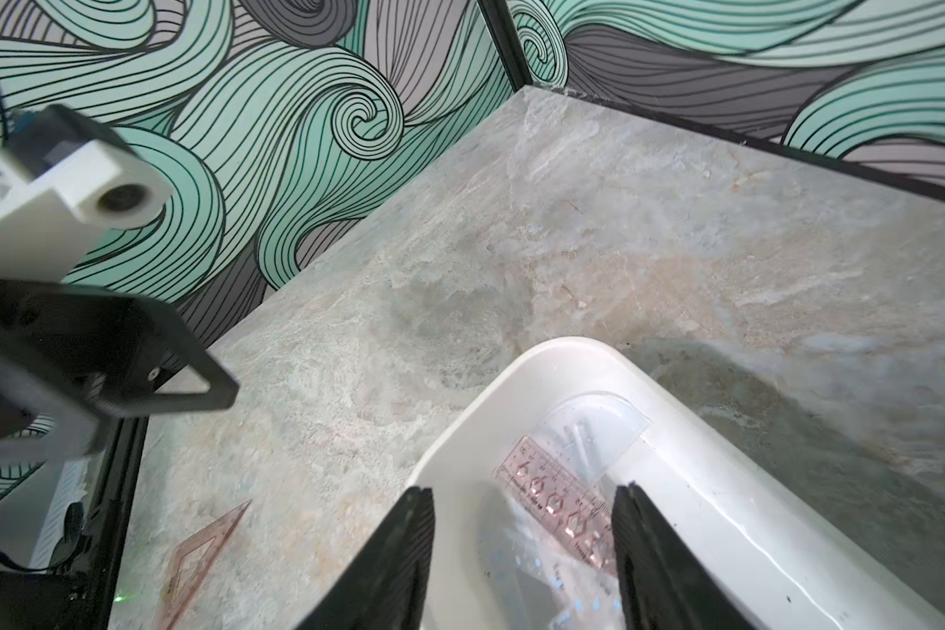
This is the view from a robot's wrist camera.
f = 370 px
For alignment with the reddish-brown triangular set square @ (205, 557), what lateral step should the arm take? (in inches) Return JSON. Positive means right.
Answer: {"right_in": -11.5}
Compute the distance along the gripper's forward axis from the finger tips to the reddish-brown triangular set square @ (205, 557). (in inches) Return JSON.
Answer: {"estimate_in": 5.7}
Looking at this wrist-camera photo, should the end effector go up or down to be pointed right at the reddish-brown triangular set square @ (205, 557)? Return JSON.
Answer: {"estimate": "down"}
